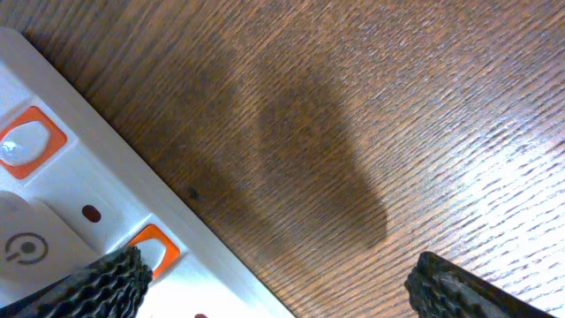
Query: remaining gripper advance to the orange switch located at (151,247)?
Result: About 0.9 cm.
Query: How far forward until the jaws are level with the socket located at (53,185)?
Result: 1.4 cm more.
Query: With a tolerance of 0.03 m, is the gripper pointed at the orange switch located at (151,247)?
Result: no
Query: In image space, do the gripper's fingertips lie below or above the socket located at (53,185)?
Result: In the picture, the gripper's fingertips are below the socket located at (53,185).
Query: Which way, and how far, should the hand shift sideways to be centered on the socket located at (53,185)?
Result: It comes to 7.9 cm to the left.
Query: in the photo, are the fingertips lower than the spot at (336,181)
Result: Yes.
